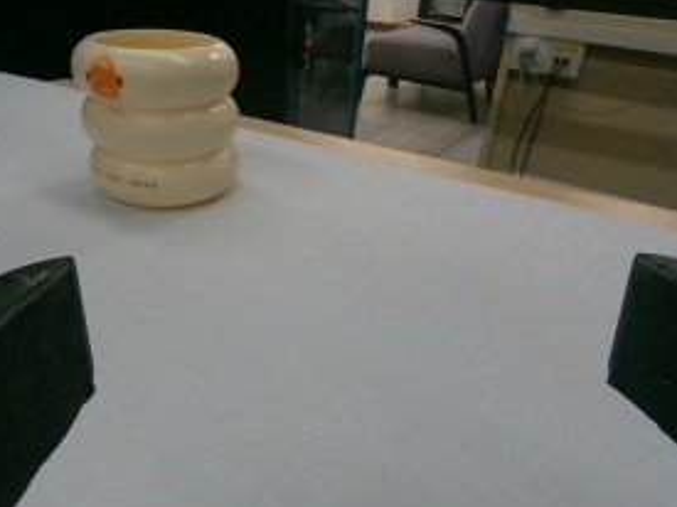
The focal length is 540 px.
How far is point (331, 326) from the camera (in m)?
0.261
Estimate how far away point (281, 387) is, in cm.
22.3
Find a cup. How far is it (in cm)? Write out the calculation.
Location: (158, 114)
Edges: (82, 119), (237, 119)
Size in the image = 237 - 82 = 155 px
Physical size ~ 9.8 cm
Depth = focal length * physical size / size in the image = 540 * 9.8 / 155 = 34.1 cm
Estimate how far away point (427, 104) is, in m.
3.706
